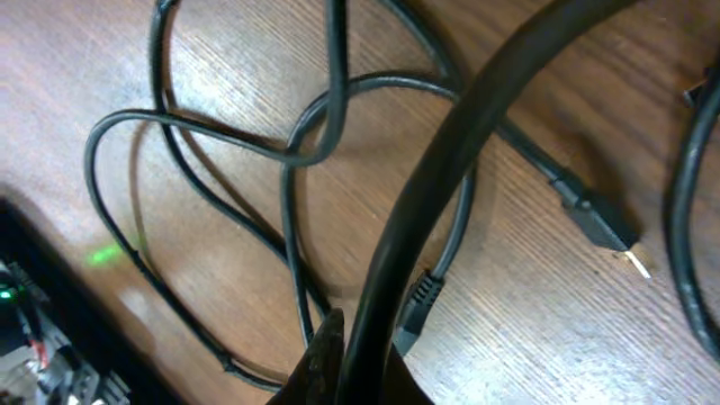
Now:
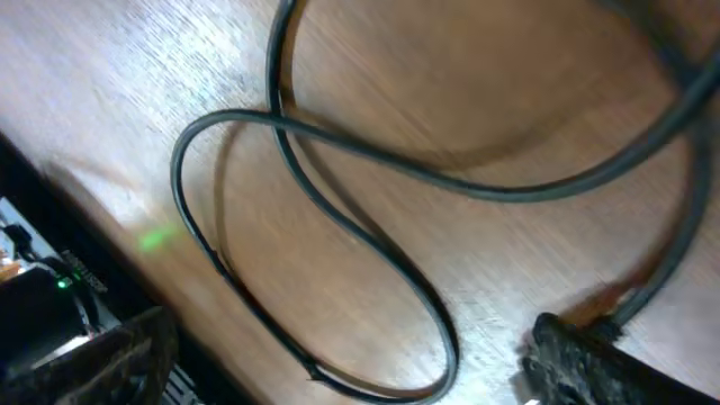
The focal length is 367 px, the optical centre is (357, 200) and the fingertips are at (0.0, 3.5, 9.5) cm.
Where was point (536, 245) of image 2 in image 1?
[371, 210]
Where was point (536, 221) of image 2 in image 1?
[366, 186]
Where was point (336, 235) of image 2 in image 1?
[224, 223]
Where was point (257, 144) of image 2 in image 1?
[156, 146]
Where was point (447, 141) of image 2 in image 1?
[292, 125]
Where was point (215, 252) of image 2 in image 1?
[137, 252]
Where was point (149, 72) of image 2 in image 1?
[71, 90]
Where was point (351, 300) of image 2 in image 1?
[246, 287]
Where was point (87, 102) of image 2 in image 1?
[28, 123]
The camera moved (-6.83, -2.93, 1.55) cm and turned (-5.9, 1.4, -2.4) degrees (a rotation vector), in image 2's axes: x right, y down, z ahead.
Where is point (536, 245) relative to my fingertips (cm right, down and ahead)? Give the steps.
Match in image 1: (371, 210)
Lens distortion: small
Corrected for the turn = (371, 210) rotated by (5.9, -1.4, 2.4) degrees = (362, 173)
Parallax in x = 362 - 536 = -174 px
Pixels from centre = 362 - 357 = 5 px
Depth = (focal length * move right - pixels from centre * move ahead) / parallax = (367 * (-6.83) - 5 * 1.55) / (-174) = (-2506.61 - 7.75) / (-174) = -2514.36 / (-174) = 14.5 cm
Right of the camera = (x - centre x) * depth / focal length = (536 - 357) * 14.5 / 367 = 7.1 cm
Down from the camera = (y - centre y) * depth / focal length = (245 - 200) * 14.5 / 367 = 1.8 cm
Offset = (right, down, depth) - fingertips = (7.1, 1.8, 14.5) - (0.0, 3.5, 9.5) = (7.1, -1.7, 5.0) cm
If I closed now, would that point be between the fingertips? no
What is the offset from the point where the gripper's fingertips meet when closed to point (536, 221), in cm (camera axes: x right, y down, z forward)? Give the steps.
Match in image 1: (366, 186)
Lens distortion: small
Corrected for the turn = (366, 186) rotated by (5.9, -1.4, 2.4) degrees = (358, 148)
Parallax in x = 358 - 536 = -178 px
Pixels from centre = 358 - 357 = 1 px
Depth = (focal length * move right - pixels from centre * move ahead) / parallax = (367 * (-6.83) - 1 * 1.55) / (-178) = (-2506.61 - 1.55) / (-178) = -2508.16 / (-178) = 14.1 cm
Right of the camera = (x - centre x) * depth / focal length = (536 - 357) * 14.1 / 367 = 6.9 cm
Down from the camera = (y - centre y) * depth / focal length = (221 - 200) * 14.1 / 367 = 0.8 cm
Offset = (right, down, depth) - fingertips = (6.9, 0.8, 14.1) - (0.0, 3.5, 9.5) = (6.9, -2.7, 4.6) cm
If I closed now, would that point be between the fingertips? no
